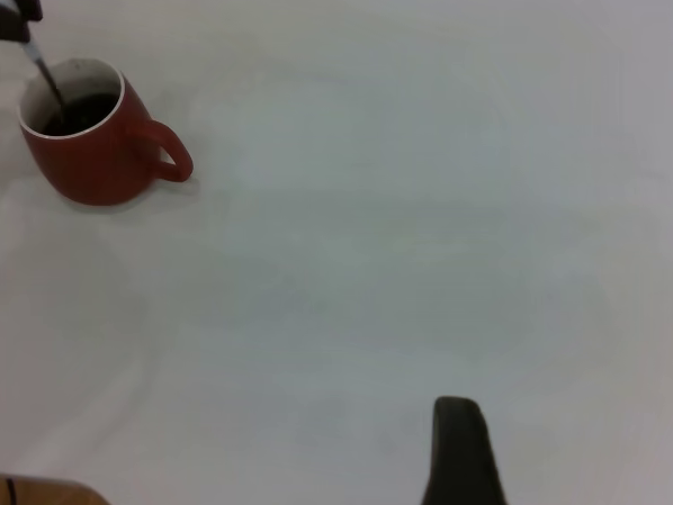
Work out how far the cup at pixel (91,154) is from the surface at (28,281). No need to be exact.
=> 12 cm
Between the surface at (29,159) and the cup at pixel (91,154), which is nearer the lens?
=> the cup at pixel (91,154)
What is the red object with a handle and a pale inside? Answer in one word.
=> Mug
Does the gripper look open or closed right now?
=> Only one dark finger is clearly visible at the bottom edge, so I can't tell whether the gripper is open or closed.
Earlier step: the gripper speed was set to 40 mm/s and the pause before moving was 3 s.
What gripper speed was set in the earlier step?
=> The gripper speed was set to 40 mm/s.
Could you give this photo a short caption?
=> A red mug of dark liquid sits on a pale, mostly bare surface.
